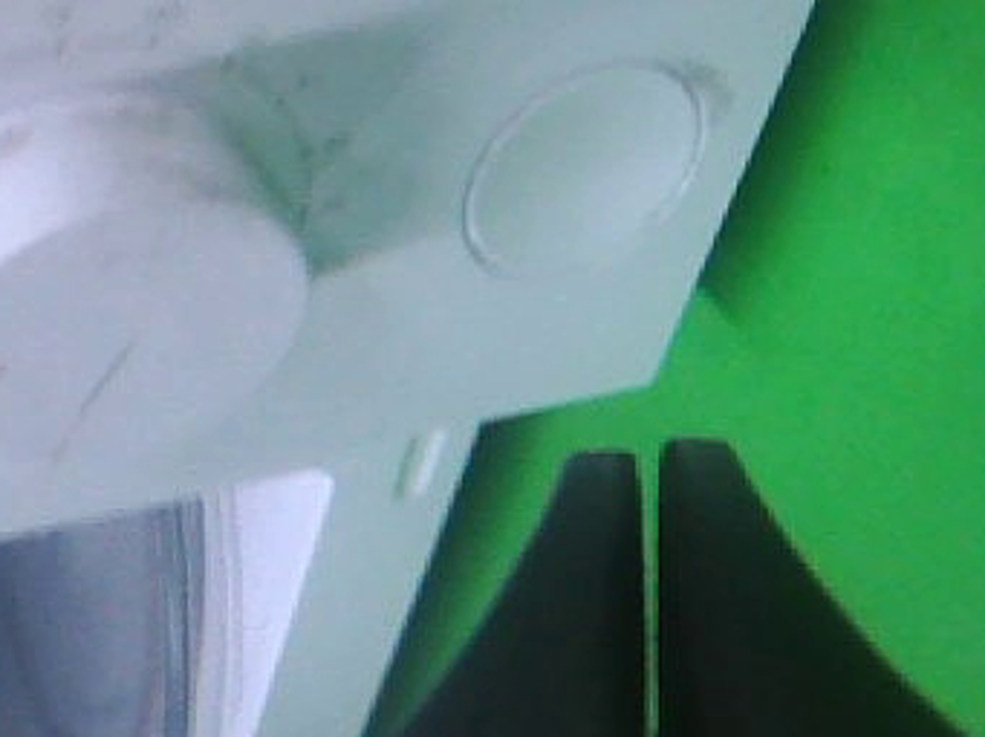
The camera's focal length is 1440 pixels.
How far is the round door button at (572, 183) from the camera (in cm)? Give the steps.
Physical span ≈ 3.4 cm
Edges: (488, 268), (678, 78)
Apparent span = √((678 − 488)² + (268 − 78)²) = 269 px
Distance = focal length × physical span ÷ apparent span = 1440 × 3.4 ÷ 269 = 18.2 cm
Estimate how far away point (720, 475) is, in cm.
10.9
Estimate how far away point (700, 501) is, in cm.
10.4
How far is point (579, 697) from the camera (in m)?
0.08
